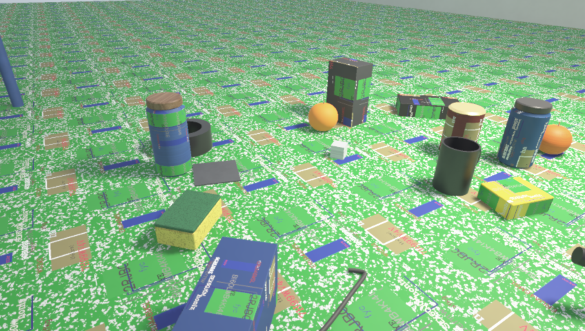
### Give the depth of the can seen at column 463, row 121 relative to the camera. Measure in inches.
29.9 inches.

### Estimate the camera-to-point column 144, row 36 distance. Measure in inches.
82.6 inches.

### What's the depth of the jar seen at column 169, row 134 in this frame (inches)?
26.3 inches.

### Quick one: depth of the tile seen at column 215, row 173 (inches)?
28.5 inches.

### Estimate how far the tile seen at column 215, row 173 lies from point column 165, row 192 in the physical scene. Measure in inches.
4.1 inches.

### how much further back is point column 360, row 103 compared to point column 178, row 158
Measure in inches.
9.8 inches.

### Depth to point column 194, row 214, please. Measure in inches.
21.5 inches.

